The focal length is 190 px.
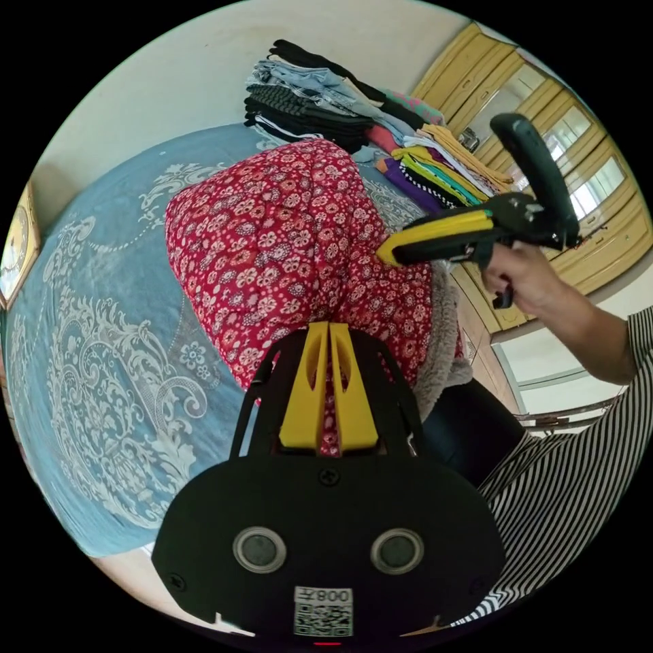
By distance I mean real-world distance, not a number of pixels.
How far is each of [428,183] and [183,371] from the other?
90.5 cm

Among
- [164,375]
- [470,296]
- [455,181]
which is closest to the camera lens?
[164,375]

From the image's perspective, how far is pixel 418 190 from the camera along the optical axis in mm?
564

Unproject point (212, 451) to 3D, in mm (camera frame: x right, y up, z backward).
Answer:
(-172, -175, -217)

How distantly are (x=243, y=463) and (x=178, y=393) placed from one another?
27.7cm

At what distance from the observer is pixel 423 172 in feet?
1.671

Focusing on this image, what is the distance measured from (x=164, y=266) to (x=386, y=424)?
432 mm

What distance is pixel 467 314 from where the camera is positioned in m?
1.573

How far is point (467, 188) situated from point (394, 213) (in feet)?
1.019

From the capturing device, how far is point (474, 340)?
1518 mm

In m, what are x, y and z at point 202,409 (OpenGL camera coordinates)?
(-0.190, -0.114, -0.235)

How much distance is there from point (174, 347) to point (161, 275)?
150mm

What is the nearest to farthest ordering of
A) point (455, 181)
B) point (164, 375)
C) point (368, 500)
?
point (368, 500)
point (164, 375)
point (455, 181)

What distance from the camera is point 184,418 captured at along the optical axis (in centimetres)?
22.1

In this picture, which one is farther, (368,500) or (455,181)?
(455,181)

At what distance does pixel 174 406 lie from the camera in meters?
0.222

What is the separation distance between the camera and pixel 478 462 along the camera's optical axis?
0.705 ft

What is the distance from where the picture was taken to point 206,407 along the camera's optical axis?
23.8 centimetres

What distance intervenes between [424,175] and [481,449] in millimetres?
841

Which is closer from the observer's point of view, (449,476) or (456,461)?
(449,476)

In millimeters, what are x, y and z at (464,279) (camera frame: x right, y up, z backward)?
(1278, 499, -1511)

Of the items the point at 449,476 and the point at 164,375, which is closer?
the point at 449,476

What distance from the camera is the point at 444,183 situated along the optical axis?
490 mm
